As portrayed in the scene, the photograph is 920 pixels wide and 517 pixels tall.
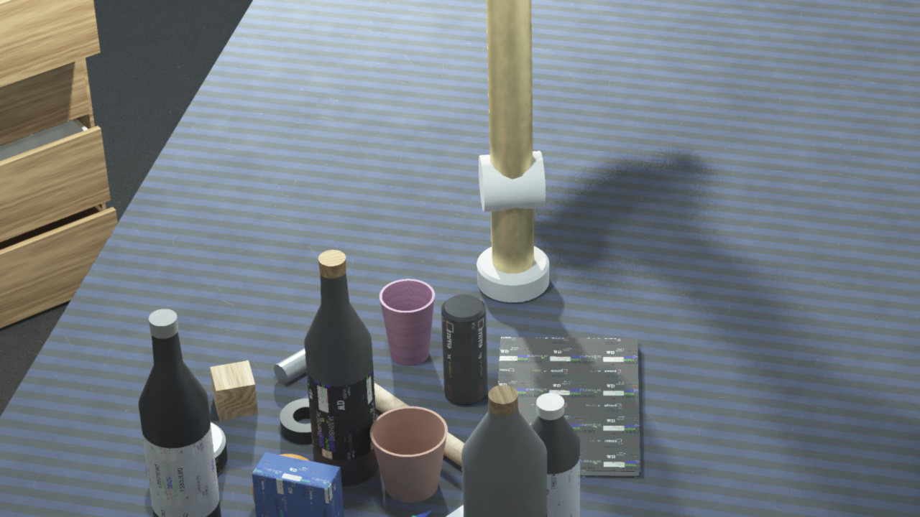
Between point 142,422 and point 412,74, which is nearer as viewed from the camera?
point 142,422

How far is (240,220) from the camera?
126.62 inches

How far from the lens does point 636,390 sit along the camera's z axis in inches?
113.76

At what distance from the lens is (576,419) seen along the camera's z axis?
2848 mm

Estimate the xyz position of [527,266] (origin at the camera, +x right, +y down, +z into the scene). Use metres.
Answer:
(0.086, 0.011, 3.048)

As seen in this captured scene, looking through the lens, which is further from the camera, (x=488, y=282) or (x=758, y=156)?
(x=758, y=156)

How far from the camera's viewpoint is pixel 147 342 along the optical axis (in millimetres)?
3006

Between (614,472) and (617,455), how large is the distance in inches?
1.00

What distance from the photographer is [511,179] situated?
2.958 meters

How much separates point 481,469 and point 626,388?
0.497 metres

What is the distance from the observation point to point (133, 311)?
10.035 ft

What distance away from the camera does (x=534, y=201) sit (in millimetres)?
2973

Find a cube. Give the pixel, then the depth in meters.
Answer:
[233, 390], 2.857 meters

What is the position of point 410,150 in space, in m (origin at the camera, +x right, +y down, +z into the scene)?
(-0.070, -0.151, 3.342)

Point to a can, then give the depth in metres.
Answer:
(464, 349), 2.834 metres

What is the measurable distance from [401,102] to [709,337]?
2.249ft

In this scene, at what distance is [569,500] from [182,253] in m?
0.756

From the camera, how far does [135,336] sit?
3.016 meters
